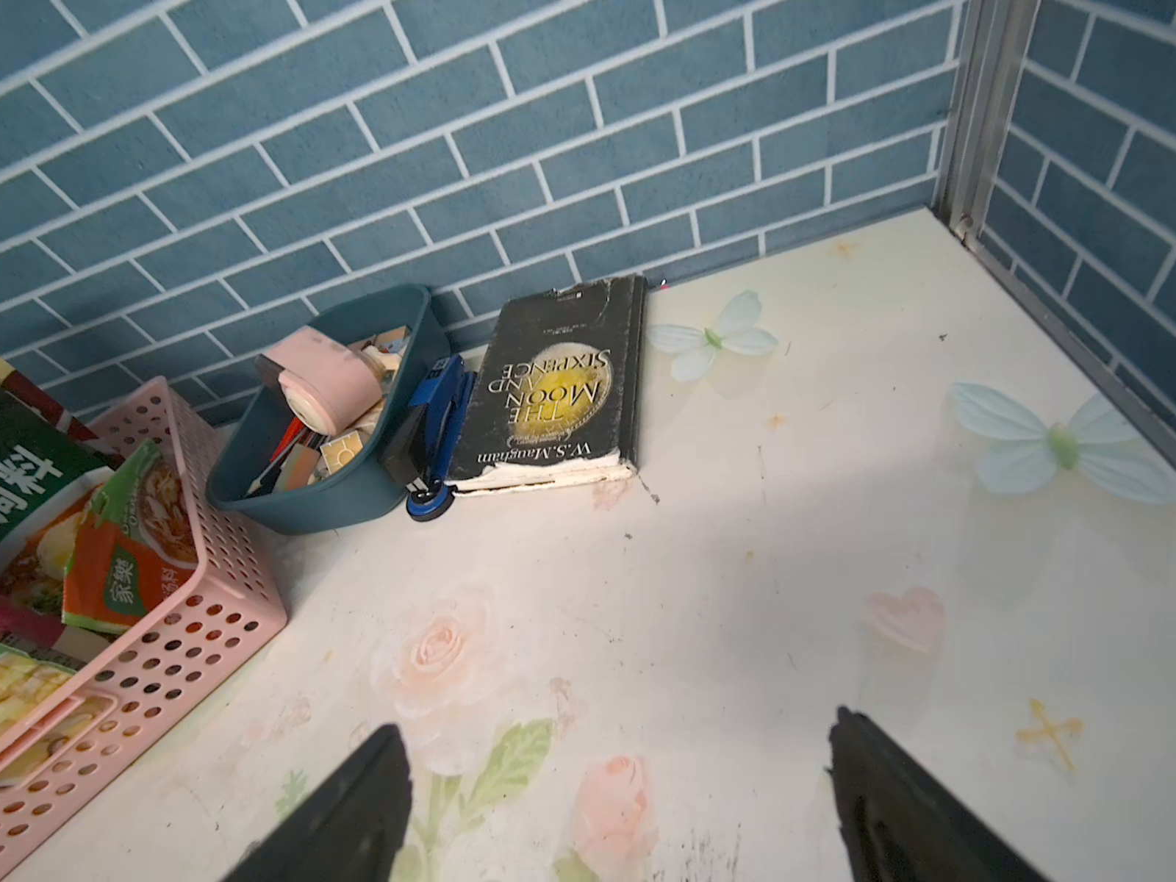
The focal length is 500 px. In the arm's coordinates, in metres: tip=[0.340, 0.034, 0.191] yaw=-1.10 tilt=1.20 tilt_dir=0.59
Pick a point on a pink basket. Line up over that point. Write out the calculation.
Pink basket: at (222, 592)
Spot straight below the gripper: (730, 847)
Offset right in the picture ≈ -0.305 m
Offset up in the picture ≈ 0.126 m
Picture right, in the arm's axes = (cos(yaw), sin(yaw)) = (cos(-1.10), sin(-1.10)) = (0.454, -0.891)
Picture up, in the arm's axes = (-sin(yaw), cos(yaw)) = (0.891, 0.454)
Move = offset right × picture right + offset up × picture up = -0.305 × (0.454, -0.891) + 0.126 × (0.891, 0.454) = (-0.026, 0.329) m
New position = tip + move = (0.340, 0.034) + (-0.026, 0.329) = (0.314, 0.363) m
Length of the move = √((-0.026)² + 0.329²) = 0.330 m
Lined up before the move (within 0.02 m)? 0.330 ≥ 0.02, so no
